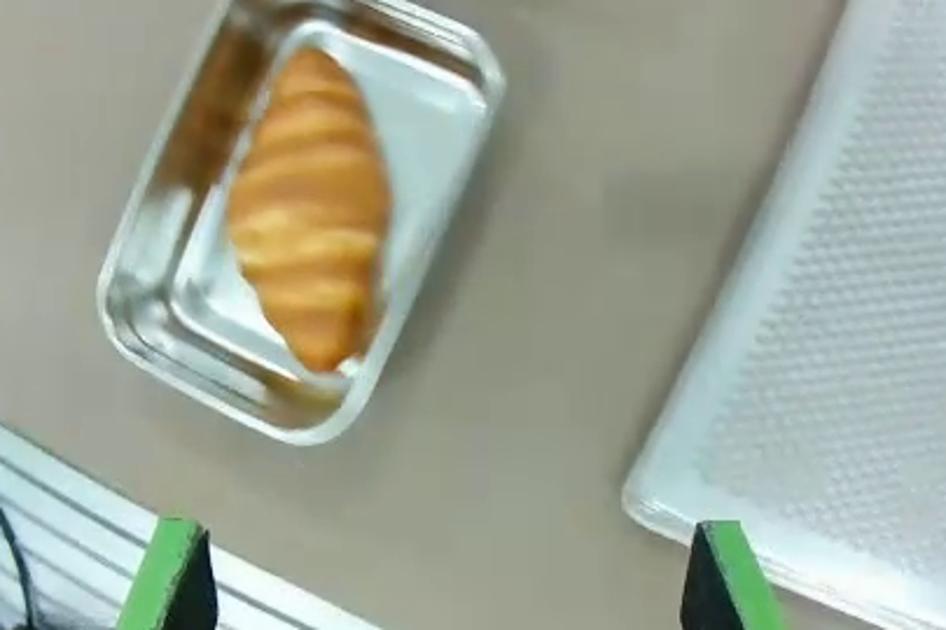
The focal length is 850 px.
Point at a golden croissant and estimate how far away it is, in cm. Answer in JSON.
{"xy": [309, 197], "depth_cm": 35.0}
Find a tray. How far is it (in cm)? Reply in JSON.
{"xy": [181, 311], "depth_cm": 39.5}
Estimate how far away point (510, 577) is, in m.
0.394
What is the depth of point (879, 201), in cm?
36.0
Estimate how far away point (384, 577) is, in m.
0.401
